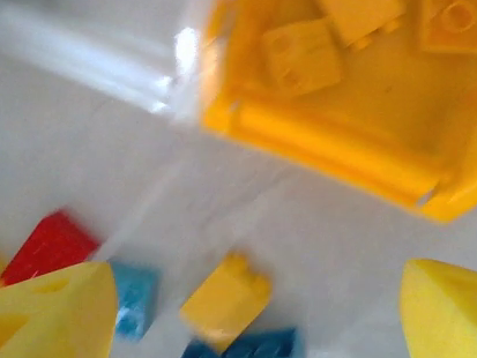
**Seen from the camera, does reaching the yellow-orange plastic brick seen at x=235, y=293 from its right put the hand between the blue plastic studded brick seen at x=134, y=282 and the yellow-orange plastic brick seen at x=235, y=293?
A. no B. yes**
A

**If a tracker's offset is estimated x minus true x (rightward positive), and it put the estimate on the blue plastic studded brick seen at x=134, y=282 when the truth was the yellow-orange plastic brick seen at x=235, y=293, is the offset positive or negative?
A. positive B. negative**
B

